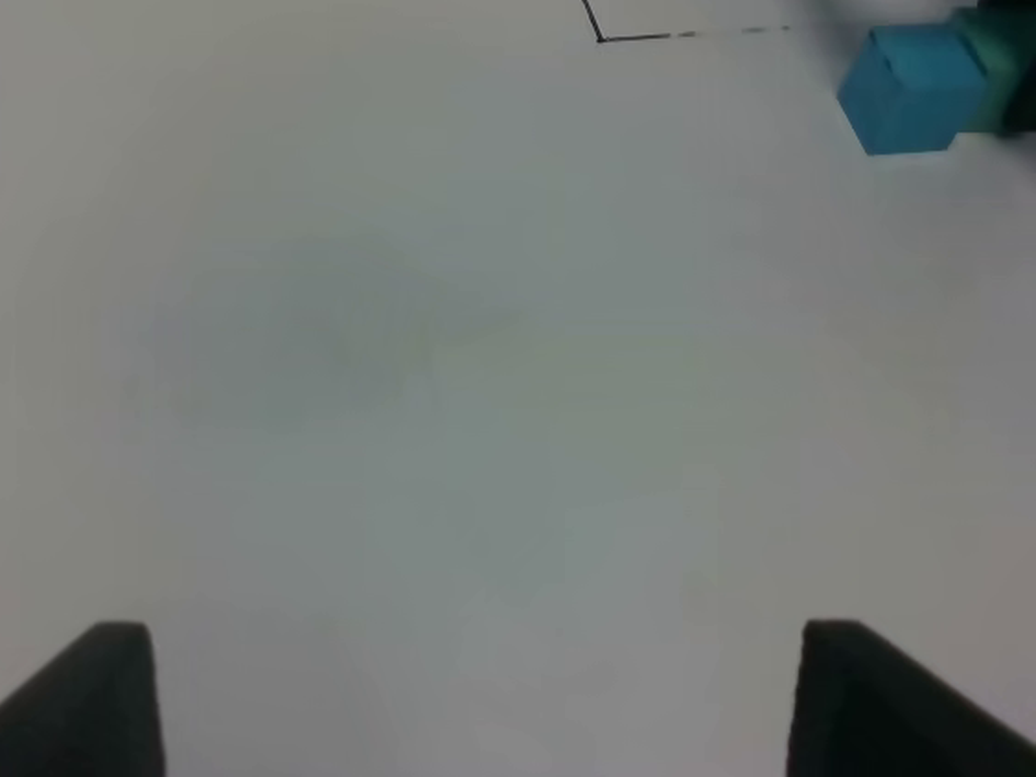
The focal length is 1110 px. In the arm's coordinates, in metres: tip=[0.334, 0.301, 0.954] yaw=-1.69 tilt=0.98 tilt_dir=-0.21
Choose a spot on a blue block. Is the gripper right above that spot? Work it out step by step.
Blue block: at (911, 89)
Where the gripper would land: below the image
Error right in the image: about 0.199 m
Error up in the image: about 0.291 m
Image right, in the arm's axes = (cos(yaw), sin(yaw)) = (cos(-1.69), sin(-1.69)) = (-0.119, -0.993)
Image up, in the arm's axes = (-sin(yaw), cos(yaw)) = (0.993, -0.119)
Move = error right * image right + error up * image up = 0.199 * (-0.119, -0.993) + 0.291 * (0.993, -0.119) = (0.265, -0.232) m
Target = tip + move = (0.334, 0.301) + (0.265, -0.232) = (0.599, 0.069) m
Distance to move = sqrt(0.265^2 + (-0.232)^2) = 0.352 m
Lined up (within 0.02 m)? 0.352 >= 0.02, so no
